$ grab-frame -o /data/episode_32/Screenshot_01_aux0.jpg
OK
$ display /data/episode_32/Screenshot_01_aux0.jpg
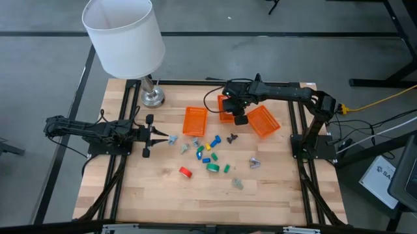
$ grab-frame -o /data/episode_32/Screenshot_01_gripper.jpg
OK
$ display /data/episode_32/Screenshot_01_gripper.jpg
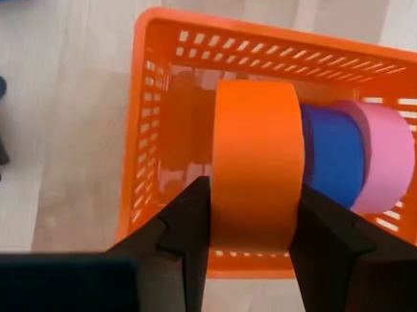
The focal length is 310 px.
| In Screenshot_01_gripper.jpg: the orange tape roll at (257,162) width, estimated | 24 mm |
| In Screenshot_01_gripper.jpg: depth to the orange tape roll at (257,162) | 83 mm |
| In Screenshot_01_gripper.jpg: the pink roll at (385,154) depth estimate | 142 mm |
